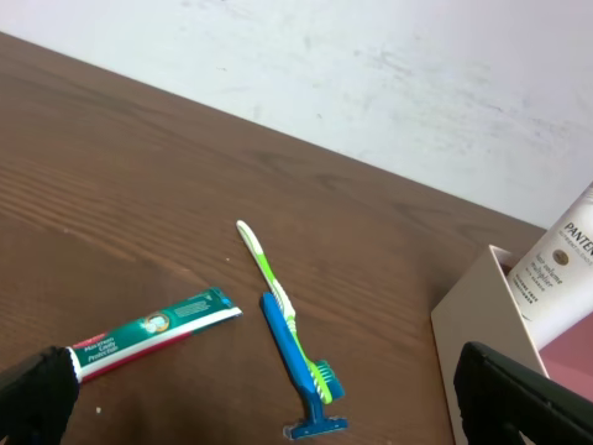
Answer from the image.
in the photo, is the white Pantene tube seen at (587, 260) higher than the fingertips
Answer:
Yes.
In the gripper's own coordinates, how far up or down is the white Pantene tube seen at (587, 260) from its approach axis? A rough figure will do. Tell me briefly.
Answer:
It's 2 inches down in the gripper's frame.
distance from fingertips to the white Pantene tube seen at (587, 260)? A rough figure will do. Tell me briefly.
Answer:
10 inches, roughly.
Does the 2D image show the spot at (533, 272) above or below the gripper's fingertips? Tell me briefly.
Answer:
The spot at (533, 272) appears above the gripper's fingertips in the 2D image.
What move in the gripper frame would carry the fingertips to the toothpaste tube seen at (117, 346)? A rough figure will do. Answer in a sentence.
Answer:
You'd move 3 inches to the left, 4 inches down and 4 inches forward.
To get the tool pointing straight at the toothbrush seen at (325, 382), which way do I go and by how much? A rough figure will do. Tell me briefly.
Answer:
Translate 2 inches to the right and 6 inches down.
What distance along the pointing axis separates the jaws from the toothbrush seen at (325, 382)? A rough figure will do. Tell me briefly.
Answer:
Still 5 inches.
